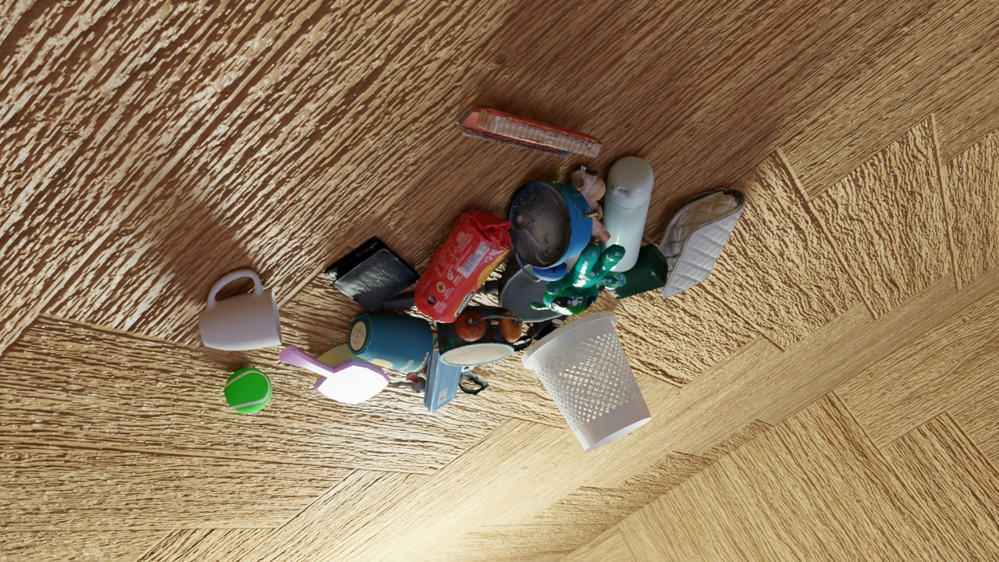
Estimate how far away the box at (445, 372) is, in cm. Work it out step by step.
Edge pixels: (437, 342), (424, 404)
Physical size across the line of sight ≈ 10.8 cm
Size in the image = √((437 − 424)² + (404 − 342)²) = 63 px
Focal length ≈ 720 px
Distance = focal length × physical size ÷ size in the image = 720 × 10.8 ÷ 63 = 123.4 cm
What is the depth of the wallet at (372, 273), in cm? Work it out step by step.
Edge pixels: (344, 294), (399, 256)
Physical size across the line of sight ≈ 9.2 cm
Size in the image = √((399 − 344)² + (294 − 256)²) = 67 px
Distance = focal length × physical size ÷ size in the image = 720 × 9.2 ÷ 67 = 98.9 cm
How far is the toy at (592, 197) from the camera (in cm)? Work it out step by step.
Edge pixels: (579, 166), (608, 240)
Physical size across the line of sight ≈ 11.1 cm
Size in the image = √((608 − 579)² + (240 − 166)²) = 79 px
Distance = focal length × physical size ÷ size in the image = 720 × 11.1 ÷ 79 = 101.2 cm
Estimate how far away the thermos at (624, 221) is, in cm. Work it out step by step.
Edge pixels: (637, 156), (613, 271)
Physical size across the line of sight ≈ 17.5 cm
Size in the image = √((637 − 613)² + (271 − 156)²) = 117 px
Distance = focal length × physical size ÷ size in the image = 720 × 17.5 ÷ 117 = 107.7 cm
